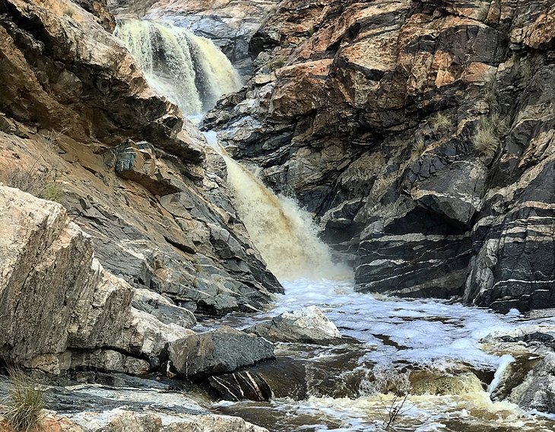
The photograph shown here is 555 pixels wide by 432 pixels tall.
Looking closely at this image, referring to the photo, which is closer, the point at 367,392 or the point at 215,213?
the point at 367,392

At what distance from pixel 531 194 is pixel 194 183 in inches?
349

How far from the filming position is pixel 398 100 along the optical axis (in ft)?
51.7

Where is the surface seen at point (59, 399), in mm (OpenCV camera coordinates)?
(-1617, 1363, 3660)

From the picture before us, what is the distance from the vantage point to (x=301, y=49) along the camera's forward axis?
2133 cm

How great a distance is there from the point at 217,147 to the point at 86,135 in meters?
9.67

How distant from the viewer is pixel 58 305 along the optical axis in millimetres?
4766

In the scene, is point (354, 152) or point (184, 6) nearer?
point (354, 152)

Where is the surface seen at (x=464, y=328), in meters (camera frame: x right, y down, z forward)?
(3.52, 2.12, 9.30)

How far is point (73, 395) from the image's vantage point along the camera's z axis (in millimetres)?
4074

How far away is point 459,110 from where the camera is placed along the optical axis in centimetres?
1391

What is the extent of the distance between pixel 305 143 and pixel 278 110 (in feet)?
6.28

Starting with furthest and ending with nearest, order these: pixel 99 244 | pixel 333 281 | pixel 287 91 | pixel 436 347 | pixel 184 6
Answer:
1. pixel 184 6
2. pixel 287 91
3. pixel 333 281
4. pixel 99 244
5. pixel 436 347

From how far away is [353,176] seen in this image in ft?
59.0

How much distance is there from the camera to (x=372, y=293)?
46.3 ft

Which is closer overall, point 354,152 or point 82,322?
point 82,322

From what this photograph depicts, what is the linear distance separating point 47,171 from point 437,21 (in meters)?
12.2

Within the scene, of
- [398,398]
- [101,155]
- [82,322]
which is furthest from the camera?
[101,155]

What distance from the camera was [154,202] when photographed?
500 inches

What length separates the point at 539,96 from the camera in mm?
12031

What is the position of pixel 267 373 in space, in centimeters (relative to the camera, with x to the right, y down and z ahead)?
(-13, 214, 673)

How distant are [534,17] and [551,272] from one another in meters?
6.98

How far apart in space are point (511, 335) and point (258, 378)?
4.46 metres
